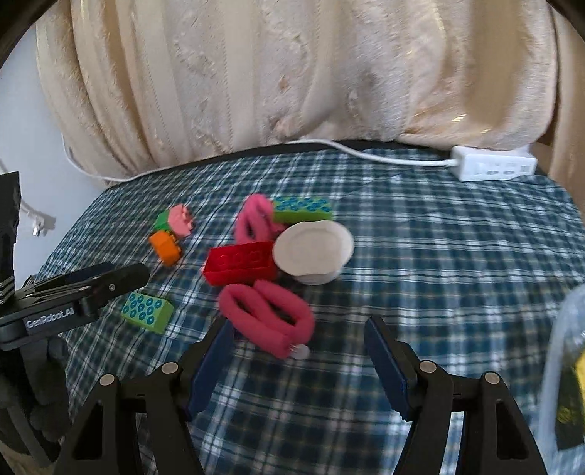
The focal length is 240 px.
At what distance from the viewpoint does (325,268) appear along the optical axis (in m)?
0.18

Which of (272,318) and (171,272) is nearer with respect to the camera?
(272,318)

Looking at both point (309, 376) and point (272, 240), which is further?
point (272, 240)

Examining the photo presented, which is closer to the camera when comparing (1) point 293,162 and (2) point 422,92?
(2) point 422,92

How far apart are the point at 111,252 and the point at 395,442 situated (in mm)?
431

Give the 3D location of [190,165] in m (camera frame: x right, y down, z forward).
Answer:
(-0.231, -0.165, 0.488)

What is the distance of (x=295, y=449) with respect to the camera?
10.1 centimetres

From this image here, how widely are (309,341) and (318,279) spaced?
4.9 centimetres

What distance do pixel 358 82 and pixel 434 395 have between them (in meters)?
0.34

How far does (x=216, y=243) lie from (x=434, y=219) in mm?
242

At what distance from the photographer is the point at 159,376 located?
6.3cm

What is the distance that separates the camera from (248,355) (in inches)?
6.15

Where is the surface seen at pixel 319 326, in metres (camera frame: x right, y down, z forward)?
(0.019, 0.064, 0.164)

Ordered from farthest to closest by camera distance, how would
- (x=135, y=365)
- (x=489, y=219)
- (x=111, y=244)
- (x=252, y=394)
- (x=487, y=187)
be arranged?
(x=111, y=244)
(x=487, y=187)
(x=489, y=219)
(x=135, y=365)
(x=252, y=394)

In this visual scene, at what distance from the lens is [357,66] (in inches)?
9.58

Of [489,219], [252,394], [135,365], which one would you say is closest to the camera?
[252,394]

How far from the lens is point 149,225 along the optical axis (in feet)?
1.09

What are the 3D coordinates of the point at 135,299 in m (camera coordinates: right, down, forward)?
(-0.161, 0.059, 0.199)

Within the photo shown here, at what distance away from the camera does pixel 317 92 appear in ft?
1.05

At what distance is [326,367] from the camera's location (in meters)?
0.14

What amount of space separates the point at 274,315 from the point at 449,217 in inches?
8.18

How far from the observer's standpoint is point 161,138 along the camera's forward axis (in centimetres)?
46.8

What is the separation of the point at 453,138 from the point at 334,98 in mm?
186
